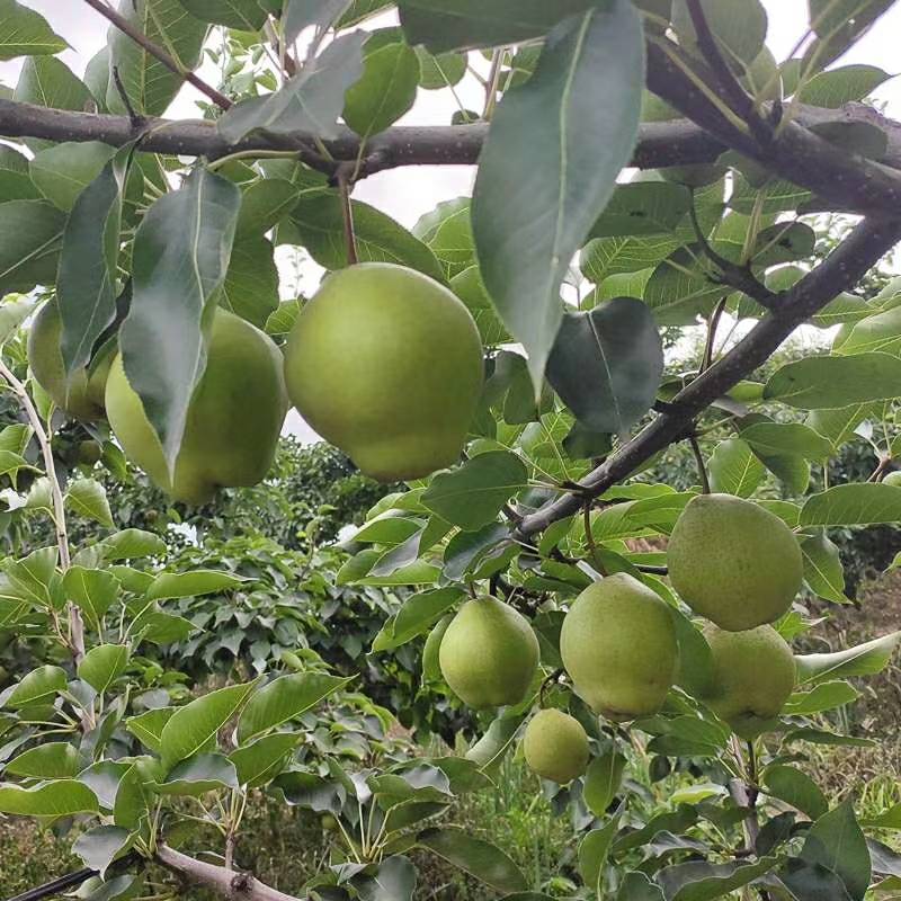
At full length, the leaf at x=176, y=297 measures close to 107 mm.
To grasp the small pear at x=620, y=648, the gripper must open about 61 mm.
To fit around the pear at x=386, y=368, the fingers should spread 76 mm.
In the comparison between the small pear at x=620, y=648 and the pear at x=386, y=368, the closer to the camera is the pear.
